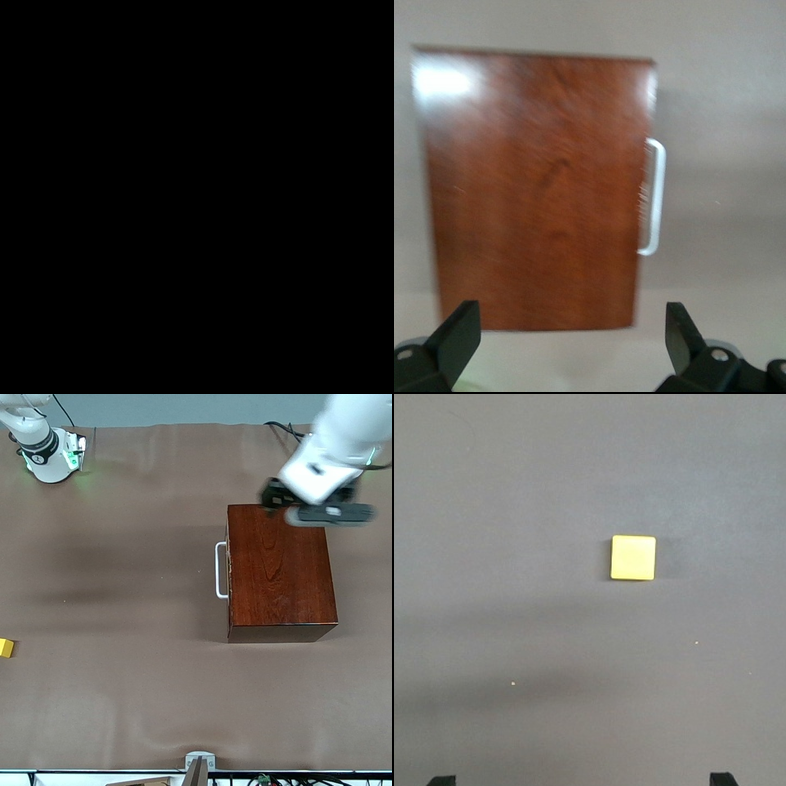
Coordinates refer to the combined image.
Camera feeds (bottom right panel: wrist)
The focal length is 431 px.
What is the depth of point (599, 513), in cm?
53.1
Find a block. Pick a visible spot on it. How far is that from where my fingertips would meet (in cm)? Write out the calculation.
Where the fingertips would meet: pixel (583, 782), depth ≈ 16.4 cm
Block: pixel (633, 559), depth ≈ 50.1 cm
Ahead = object depth - fingertip depth = 50.1 - 16.4 = 33.7 cm
Right of the fingertips ≈ 3.5 cm
Down from the fingertips ≈ -13.7 cm
Distance = sqrt(ahead^2 + right^2 + down^2) = sqrt(33.7^2 + 3.5^2 + (-13.7)^2) = 36.5 cm
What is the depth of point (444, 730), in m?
0.58
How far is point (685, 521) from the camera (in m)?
0.53
